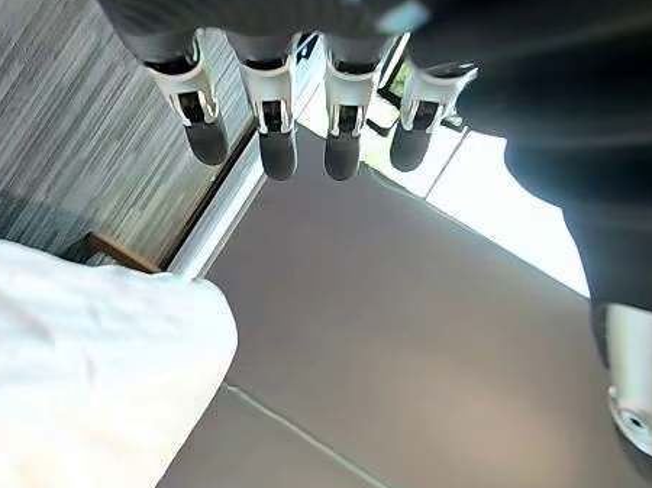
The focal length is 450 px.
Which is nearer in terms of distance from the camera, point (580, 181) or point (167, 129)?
point (580, 181)

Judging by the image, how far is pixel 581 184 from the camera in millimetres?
67

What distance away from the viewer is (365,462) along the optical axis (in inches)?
50.18

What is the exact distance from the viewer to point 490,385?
4.251 feet

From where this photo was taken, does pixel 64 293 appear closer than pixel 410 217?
Yes

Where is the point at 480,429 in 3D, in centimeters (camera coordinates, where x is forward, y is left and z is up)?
(127.4, -44.9, -54.0)

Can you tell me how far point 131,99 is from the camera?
1.004m

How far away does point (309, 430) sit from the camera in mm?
1305

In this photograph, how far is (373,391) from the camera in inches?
51.75

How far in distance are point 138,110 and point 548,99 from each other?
1113mm

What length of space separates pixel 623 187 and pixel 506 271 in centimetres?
139.1

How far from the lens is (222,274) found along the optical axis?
1.423 meters

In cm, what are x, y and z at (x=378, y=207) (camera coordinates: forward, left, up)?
(142.1, -16.7, 11.2)

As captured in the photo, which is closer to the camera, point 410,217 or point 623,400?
point 623,400

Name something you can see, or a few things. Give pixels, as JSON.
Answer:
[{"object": "duvet", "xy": [16, 435]}]

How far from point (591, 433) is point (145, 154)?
144.2 cm

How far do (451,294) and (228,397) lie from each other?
0.733 m

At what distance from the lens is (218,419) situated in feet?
4.314
